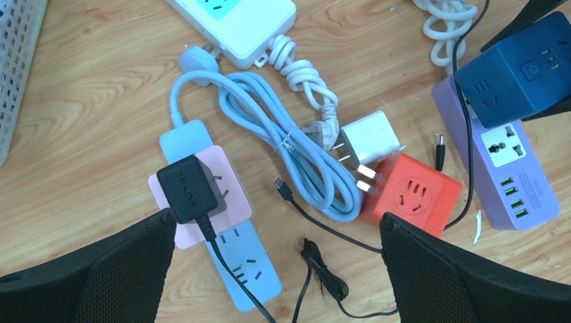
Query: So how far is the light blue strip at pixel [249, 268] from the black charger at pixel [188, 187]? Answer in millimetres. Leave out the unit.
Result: 126
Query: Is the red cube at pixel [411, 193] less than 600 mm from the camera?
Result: Yes
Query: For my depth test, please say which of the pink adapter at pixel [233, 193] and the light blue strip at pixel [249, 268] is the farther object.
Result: light blue strip
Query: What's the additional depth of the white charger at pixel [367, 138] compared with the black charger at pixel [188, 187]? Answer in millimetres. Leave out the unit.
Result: 121
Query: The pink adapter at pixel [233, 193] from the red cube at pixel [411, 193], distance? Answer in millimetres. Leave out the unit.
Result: 144
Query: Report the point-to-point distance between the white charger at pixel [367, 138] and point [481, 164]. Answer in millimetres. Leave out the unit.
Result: 109
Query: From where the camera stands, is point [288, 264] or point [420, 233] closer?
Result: point [420, 233]
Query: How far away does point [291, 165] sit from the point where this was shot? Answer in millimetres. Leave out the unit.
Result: 311
